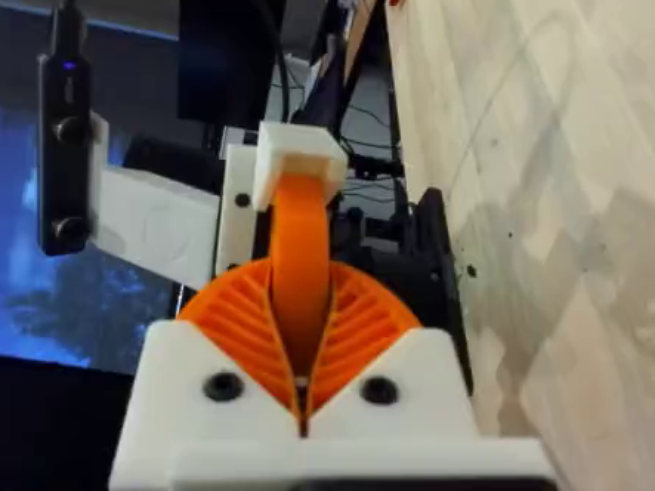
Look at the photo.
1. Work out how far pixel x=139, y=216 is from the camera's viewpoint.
31.7 cm
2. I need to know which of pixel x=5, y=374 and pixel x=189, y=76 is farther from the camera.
Pixel x=189, y=76
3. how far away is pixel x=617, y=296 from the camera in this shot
27.8 cm
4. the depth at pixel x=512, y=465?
10.8 cm
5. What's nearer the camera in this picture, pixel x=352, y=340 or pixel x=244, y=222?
Pixel x=352, y=340
